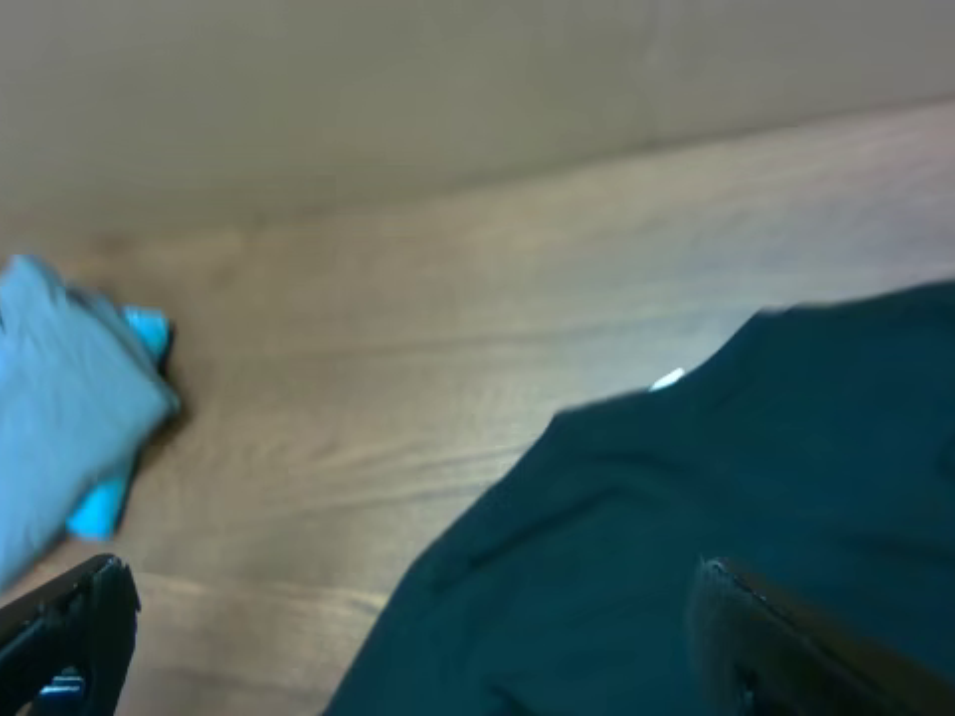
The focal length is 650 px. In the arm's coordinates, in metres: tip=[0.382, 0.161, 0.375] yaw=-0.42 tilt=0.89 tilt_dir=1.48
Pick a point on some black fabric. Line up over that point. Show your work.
Black fabric: pixel (838, 460)
Going straight down, the gripper lands at: (625, 617)
Offset right in the image ≈ 0.143 m
Offset up in the image ≈ 0.094 m
Image right, in the arm's axes = (cos(yaw), sin(yaw)) = (cos(-0.42), sin(-0.42)) = (0.913, -0.408)
Image up, in the arm's axes = (-sin(yaw), cos(yaw)) = (0.408, 0.913)
Move = offset right × image right + offset up × image up = 0.143 × (0.913, -0.408) + 0.094 × (0.408, 0.913) = (0.169, 0.027) m
Goal = tip + move = (0.382, 0.161) + (0.169, 0.027) = (0.551, 0.188) m
Distance to move = √(0.169² + 0.027²) = 0.171 m
Lined up to begin with (within 0.02 m)? 0.171 ≥ 0.02, so no
